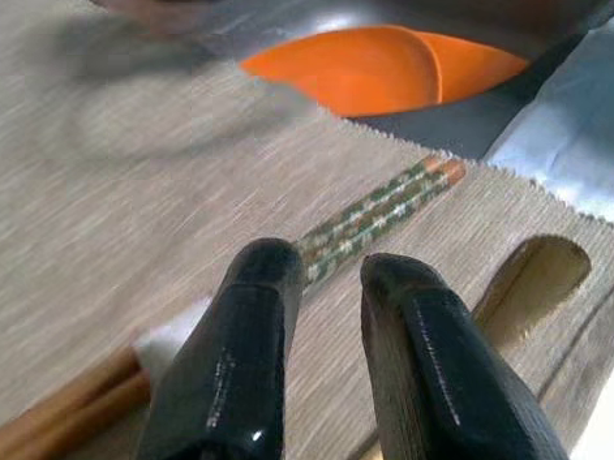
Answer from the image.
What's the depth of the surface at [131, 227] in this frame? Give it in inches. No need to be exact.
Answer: 7
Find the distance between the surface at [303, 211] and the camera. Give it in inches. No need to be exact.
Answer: 7
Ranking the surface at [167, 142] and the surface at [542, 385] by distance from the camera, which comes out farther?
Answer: surface at [167, 142]
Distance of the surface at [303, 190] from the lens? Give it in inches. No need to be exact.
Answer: 7
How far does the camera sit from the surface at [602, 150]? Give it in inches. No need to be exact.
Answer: 8
